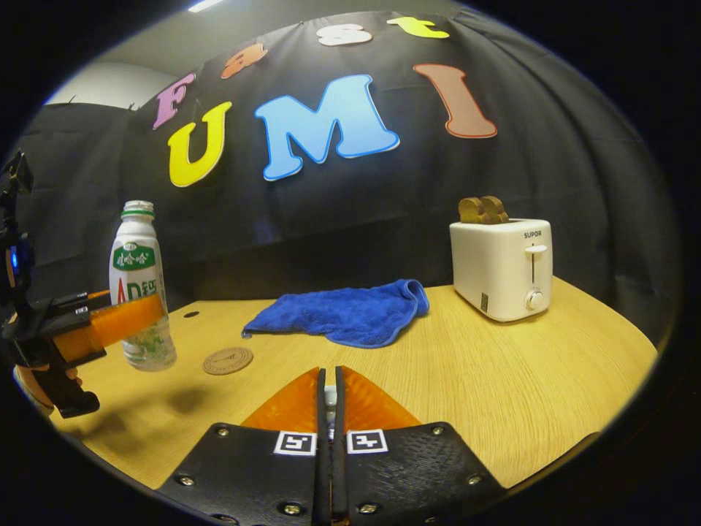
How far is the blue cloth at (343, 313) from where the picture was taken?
The depth is 409mm.
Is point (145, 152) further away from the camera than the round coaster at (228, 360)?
Yes.
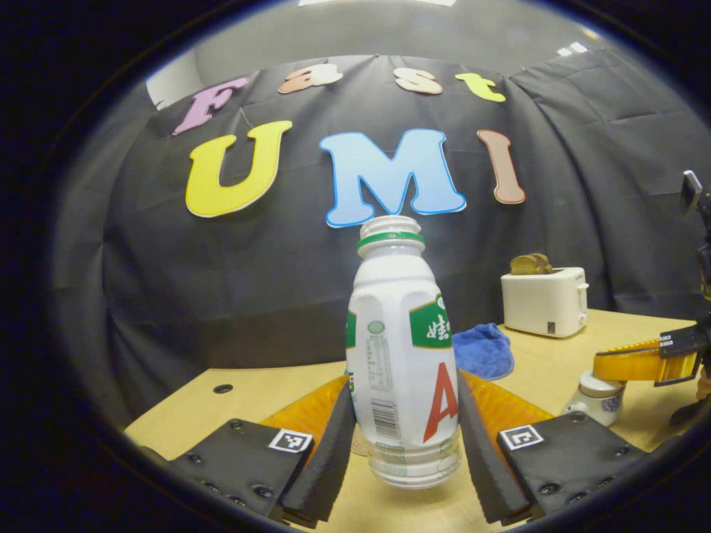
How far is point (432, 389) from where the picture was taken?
The depth is 91mm.
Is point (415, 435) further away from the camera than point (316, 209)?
No.
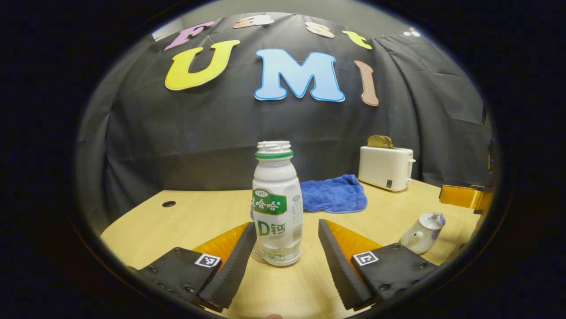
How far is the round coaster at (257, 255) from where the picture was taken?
The depth is 187mm.
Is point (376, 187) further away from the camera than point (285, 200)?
Yes.
